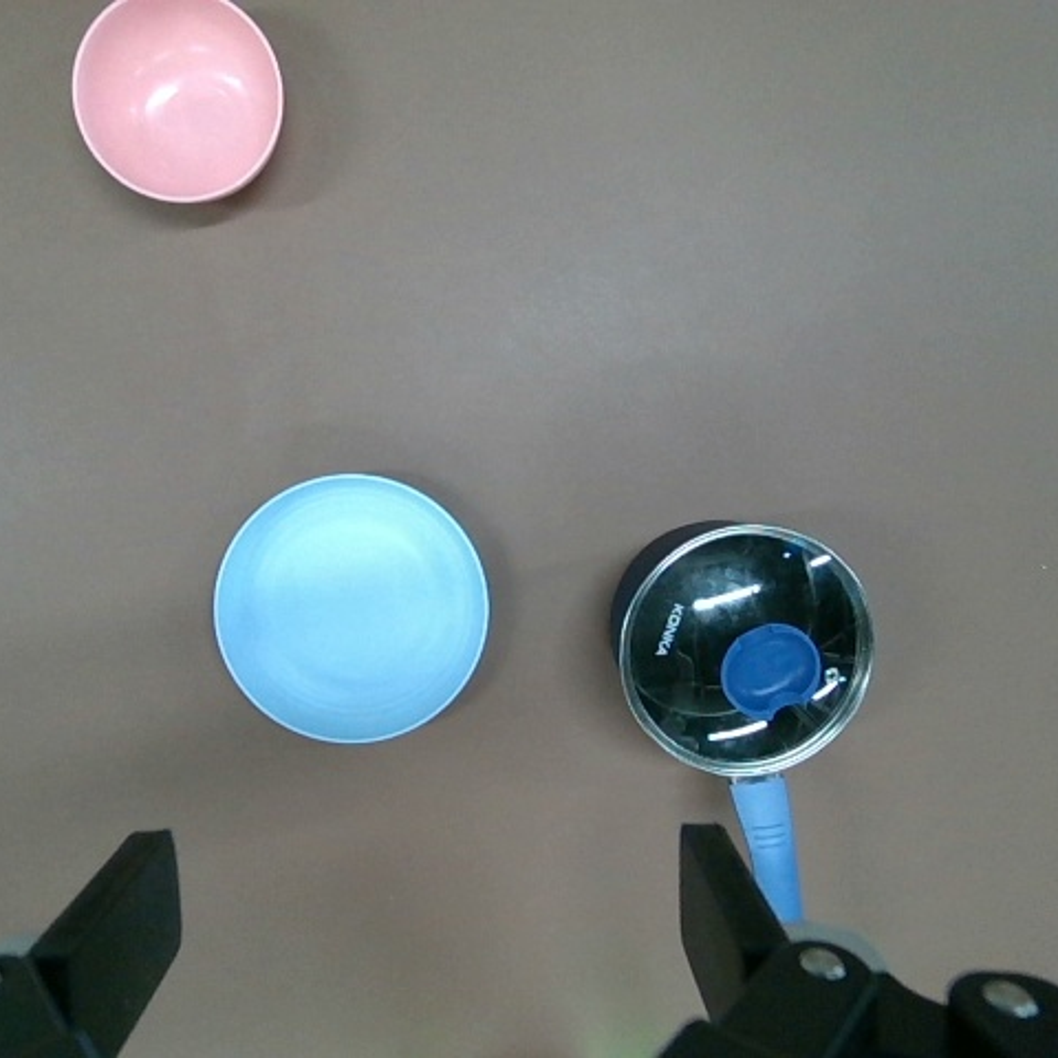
I'm curious how wide the blue plate at (351,585) is. In centimeters, please.
Approx. 20.0 cm
Estimate the camera's range to the blue plate at (351,585). In centimeters, please.
Approx. 64.2 cm
Depth to the pink plate at (179,93), please. In centimeters, please.
Approx. 59.9 cm
Tell me the distance between the blue plate at (351,585) and the pink plate at (179,93). In centimeters, please.
Approx. 37.1 cm
